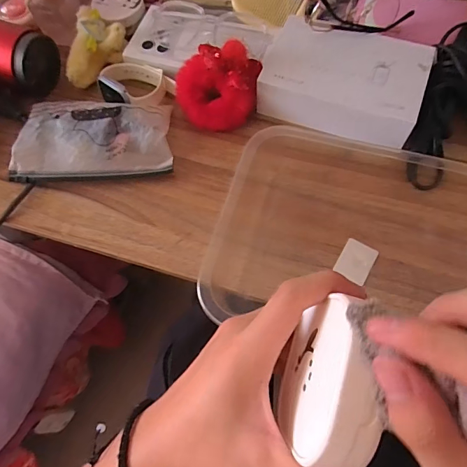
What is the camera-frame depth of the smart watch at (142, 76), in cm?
44.3
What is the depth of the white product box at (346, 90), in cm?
42.4
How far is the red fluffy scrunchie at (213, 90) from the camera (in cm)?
41.9
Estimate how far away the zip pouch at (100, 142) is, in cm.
42.3
